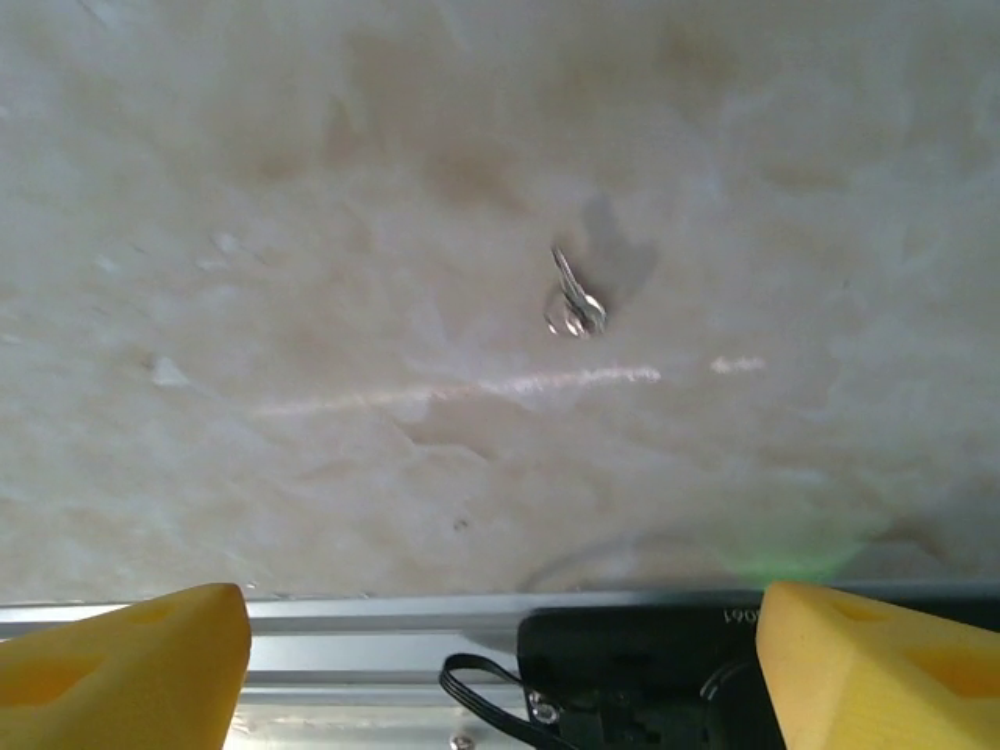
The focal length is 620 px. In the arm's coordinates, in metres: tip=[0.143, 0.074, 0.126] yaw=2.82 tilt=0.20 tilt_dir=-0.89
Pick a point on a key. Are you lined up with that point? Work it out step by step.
Key: at (574, 297)
Going straight down, the gripper lands at: (561, 372)
Error right in the image ≈ 0.003 m
Error up in the image ≈ 0.025 m
Image right, in the arm's axes = (cos(yaw), sin(yaw)) = (cos(2.82), sin(2.82)) = (-0.949, 0.316)
Image up, in the arm's axes = (-sin(yaw), cos(yaw)) = (-0.316, -0.949)
Move = error right × image right + error up × image up = 0.003 × (-0.949, 0.316) + 0.025 × (-0.316, -0.949) = (-0.011, -0.023) m
Goal = tip + move = (0.143, 0.074) + (-0.011, -0.023) = (0.132, 0.051) m
Length of the move = √((-0.011)² + (-0.023)²) = 0.025 m
Lined up (within 0.02 m)? 0.025 ≥ 0.02, so no
